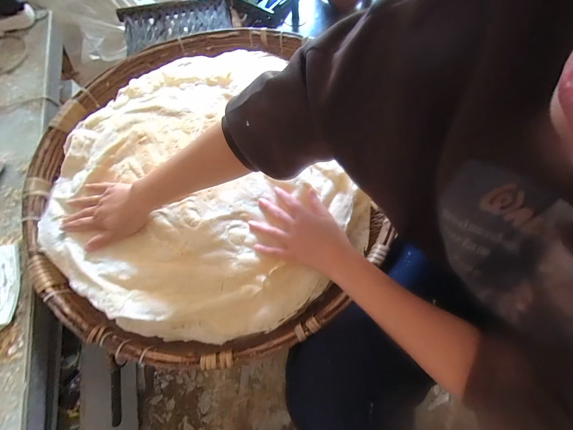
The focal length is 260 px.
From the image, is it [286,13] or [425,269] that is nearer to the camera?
[425,269]

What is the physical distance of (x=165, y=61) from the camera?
61.1 cm

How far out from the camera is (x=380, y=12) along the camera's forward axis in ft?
0.629

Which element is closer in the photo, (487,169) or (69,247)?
(487,169)

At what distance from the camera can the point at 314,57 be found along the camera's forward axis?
236mm

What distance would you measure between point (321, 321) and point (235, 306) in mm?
137

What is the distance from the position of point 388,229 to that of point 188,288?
340 mm

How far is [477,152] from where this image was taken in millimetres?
210

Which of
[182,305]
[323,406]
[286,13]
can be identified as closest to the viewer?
[182,305]

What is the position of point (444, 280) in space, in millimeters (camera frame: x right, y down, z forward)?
(224, 93, 363)

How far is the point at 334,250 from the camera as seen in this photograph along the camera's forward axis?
0.358 metres

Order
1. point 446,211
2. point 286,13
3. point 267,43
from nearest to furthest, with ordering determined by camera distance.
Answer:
point 446,211 → point 267,43 → point 286,13

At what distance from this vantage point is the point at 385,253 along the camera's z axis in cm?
42.9

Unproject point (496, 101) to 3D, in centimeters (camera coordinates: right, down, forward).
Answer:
(14.7, -7.9, 17.9)

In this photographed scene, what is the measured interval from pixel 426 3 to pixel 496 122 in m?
0.097

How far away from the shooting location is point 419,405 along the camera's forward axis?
45.0cm

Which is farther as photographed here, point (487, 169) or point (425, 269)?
point (425, 269)

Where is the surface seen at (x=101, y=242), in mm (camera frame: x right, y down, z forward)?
(-304, 44, 421)

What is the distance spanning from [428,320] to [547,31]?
0.865 feet

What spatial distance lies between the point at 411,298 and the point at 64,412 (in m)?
0.804

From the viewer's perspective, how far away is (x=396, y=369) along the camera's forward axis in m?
0.496

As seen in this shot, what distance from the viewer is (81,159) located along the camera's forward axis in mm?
486

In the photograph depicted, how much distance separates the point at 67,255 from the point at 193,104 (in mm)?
344
